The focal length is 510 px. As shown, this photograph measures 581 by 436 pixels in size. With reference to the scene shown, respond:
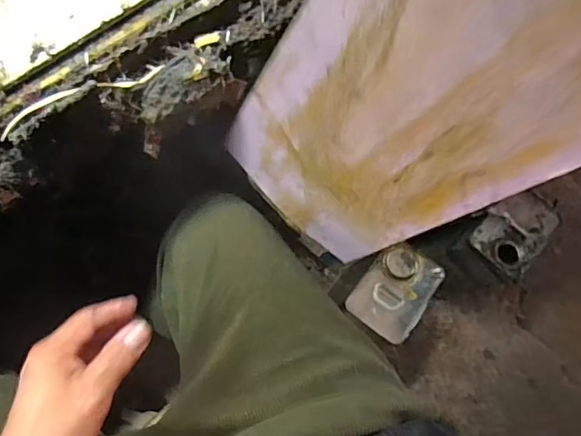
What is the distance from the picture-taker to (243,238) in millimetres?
528

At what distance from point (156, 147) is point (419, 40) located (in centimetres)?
23.5

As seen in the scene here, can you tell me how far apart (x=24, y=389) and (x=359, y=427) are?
267mm

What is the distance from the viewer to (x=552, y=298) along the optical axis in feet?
3.833

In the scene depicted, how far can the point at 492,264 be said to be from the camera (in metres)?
0.898

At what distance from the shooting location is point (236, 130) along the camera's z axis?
510mm

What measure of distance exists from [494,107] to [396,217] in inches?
5.52

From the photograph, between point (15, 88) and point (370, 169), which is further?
point (370, 169)

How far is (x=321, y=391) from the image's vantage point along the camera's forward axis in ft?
1.520

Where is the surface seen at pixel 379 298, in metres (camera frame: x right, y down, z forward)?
(0.130, 0.127, 0.849)

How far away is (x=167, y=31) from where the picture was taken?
406mm

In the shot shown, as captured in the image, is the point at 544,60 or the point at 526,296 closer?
the point at 544,60

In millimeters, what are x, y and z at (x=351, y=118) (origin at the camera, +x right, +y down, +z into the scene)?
(40, -71, 389)

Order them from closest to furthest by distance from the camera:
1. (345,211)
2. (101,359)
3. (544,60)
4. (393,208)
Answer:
(544,60) < (101,359) < (393,208) < (345,211)

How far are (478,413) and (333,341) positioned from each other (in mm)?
700

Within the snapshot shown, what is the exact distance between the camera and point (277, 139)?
0.467 metres

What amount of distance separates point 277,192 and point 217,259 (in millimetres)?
91

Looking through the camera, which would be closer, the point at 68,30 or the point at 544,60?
the point at 544,60

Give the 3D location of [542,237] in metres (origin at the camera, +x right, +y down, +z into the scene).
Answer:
(0.395, 0.034, 0.939)

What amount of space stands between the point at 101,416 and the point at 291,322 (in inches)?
8.27

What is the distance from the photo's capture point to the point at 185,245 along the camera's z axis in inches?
21.42

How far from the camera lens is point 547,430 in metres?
1.066

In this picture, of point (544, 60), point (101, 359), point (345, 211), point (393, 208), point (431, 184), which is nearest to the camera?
point (544, 60)
